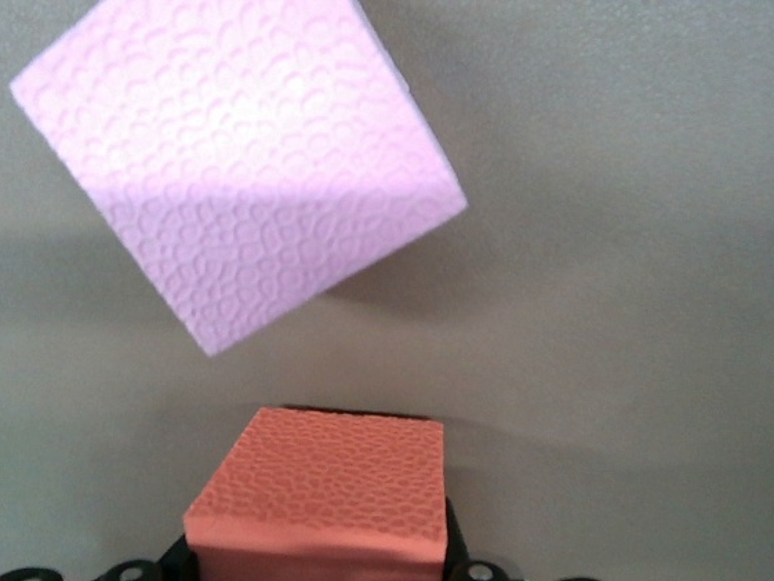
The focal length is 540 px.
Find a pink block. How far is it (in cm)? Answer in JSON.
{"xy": [239, 164], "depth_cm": 9.1}
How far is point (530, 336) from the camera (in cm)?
15.9
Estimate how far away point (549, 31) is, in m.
0.13
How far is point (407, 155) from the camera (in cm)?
8.6
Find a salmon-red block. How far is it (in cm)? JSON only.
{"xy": [320, 530], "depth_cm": 11.4}
